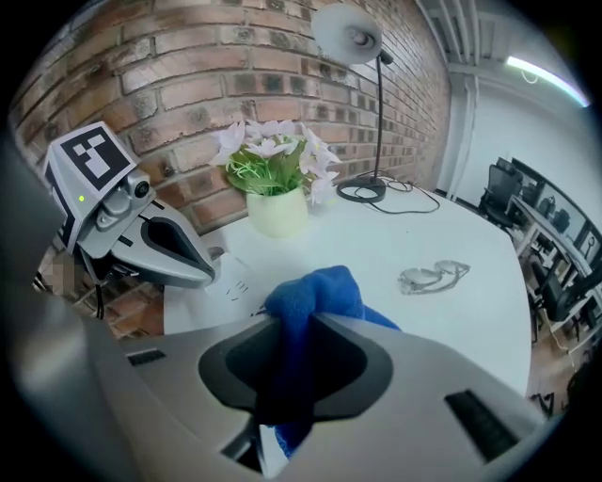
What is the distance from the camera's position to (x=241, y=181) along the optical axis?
9.11 inches

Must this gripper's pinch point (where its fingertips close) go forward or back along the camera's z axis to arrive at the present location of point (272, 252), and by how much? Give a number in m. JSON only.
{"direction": "forward", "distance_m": 0.122}

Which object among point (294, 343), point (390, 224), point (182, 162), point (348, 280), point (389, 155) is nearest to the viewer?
point (294, 343)

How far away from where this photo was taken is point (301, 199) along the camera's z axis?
24.7 cm

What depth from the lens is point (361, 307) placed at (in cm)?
10.7

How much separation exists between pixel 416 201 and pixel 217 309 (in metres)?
0.534

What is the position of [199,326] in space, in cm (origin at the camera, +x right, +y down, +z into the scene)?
(-12.1, 10.5, 13.4)

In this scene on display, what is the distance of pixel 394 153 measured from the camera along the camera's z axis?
615 millimetres

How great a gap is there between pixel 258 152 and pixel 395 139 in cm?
78.4

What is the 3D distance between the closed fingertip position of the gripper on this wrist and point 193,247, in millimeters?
123

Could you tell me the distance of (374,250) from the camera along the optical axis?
214 millimetres

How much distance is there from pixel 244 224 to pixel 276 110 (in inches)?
10.51

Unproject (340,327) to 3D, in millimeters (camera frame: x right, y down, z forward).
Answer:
(25, 52, 75)

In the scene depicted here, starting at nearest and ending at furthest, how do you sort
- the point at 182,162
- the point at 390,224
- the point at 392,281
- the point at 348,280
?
the point at 348,280, the point at 392,281, the point at 182,162, the point at 390,224

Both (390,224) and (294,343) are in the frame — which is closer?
(294,343)

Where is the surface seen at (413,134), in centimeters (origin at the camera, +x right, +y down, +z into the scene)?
(76.8, -71.2, 66.4)

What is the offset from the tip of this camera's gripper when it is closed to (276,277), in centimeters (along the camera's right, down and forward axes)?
(-2.6, -0.1, 8.4)

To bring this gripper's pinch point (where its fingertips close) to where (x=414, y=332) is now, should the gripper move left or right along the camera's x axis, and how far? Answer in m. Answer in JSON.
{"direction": "right", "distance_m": 0.132}

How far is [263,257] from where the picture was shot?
0.728 feet

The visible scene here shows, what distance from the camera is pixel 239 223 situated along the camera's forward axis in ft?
1.010

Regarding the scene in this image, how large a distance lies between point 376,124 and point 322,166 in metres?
0.504

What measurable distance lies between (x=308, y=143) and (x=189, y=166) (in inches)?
8.81

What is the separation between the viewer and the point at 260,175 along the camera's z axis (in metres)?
0.210

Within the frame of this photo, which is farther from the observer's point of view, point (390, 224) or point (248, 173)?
point (390, 224)

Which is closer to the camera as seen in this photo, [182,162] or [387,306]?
[387,306]

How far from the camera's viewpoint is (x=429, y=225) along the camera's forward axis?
256 millimetres

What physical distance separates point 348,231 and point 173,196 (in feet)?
1.144
